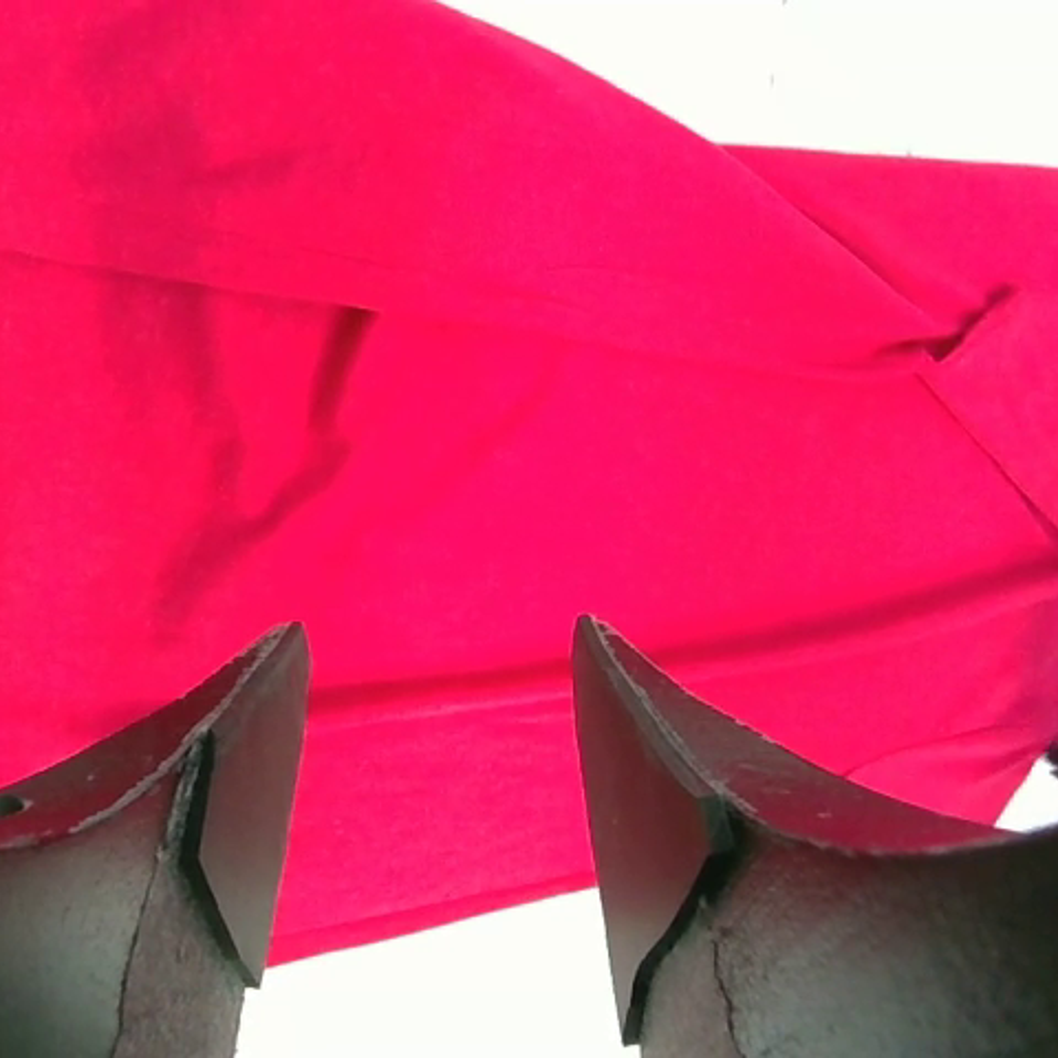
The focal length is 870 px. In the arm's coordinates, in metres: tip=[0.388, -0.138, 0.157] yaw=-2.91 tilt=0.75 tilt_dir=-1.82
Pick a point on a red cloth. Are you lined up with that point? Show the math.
Red cloth: pixel (258, 314)
Spot straight below the gripper: (263, 501)
Error right in the image ~ 0.000 m
Error up in the image ~ 0.057 m
Image right, in the arm's axes = (cos(yaw), sin(yaw)) = (cos(-2.91), sin(-2.91)) = (-0.973, -0.230)
Image up, in the arm's axes = (-sin(yaw), cos(yaw)) = (0.230, -0.973)
Move = error right * image right + error up * image up = 0.000 * (-0.973, -0.230) + 0.057 * (0.230, -0.973) = (0.013, -0.055) m
New position = tip + move = (0.388, -0.138) + (0.013, -0.055) = (0.401, -0.193) m
Distance to move = sqrt(0.013**2 + (-0.055)**2) = 0.057 m
Lined up (within 0.02 m)? 0.057 >= 0.02, so no
